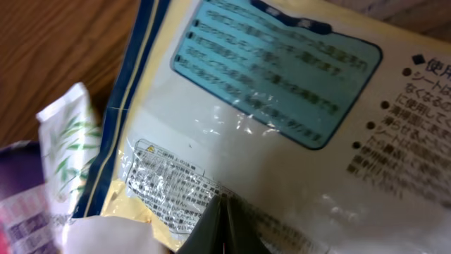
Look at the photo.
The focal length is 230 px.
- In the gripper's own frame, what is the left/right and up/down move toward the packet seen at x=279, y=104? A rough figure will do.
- Right by 2 centimetres, then up by 4 centimetres.
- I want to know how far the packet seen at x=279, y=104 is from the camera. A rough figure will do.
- Approx. 9 centimetres.
